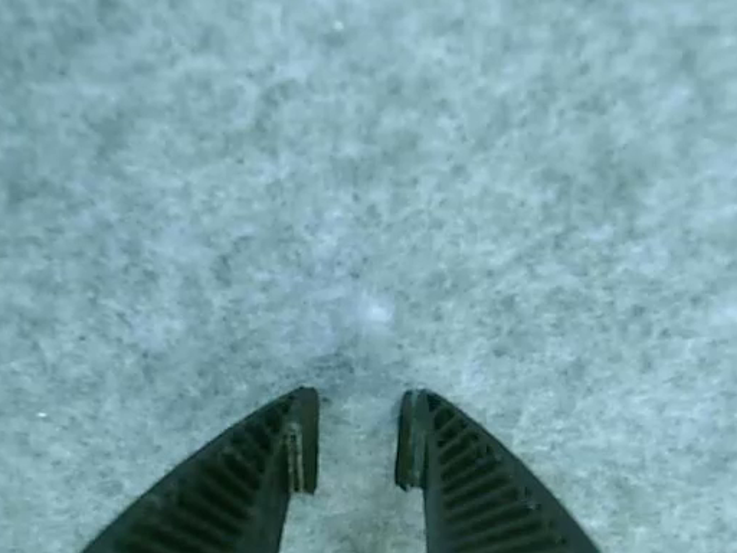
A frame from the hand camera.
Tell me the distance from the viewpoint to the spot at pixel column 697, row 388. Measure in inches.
The camera is 4.7 inches from the spot at pixel column 697, row 388.
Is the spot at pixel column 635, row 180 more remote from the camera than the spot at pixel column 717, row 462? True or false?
False.
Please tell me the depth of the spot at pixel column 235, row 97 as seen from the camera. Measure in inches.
The camera is 4.0 inches from the spot at pixel column 235, row 97.
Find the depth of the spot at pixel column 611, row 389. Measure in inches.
The camera is 4.7 inches from the spot at pixel column 611, row 389.
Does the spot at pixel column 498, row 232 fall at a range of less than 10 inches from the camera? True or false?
True.
